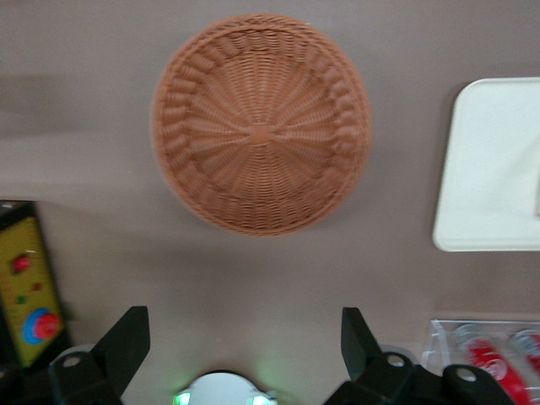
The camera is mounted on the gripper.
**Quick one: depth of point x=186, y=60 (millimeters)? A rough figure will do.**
roughly 411 mm

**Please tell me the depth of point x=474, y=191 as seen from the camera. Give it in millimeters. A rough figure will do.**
roughly 507 mm

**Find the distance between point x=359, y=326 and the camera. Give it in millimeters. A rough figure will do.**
roughly 126 mm

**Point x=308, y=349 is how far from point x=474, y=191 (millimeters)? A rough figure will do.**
roughly 411 mm

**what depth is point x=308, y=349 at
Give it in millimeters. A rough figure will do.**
roughly 638 mm

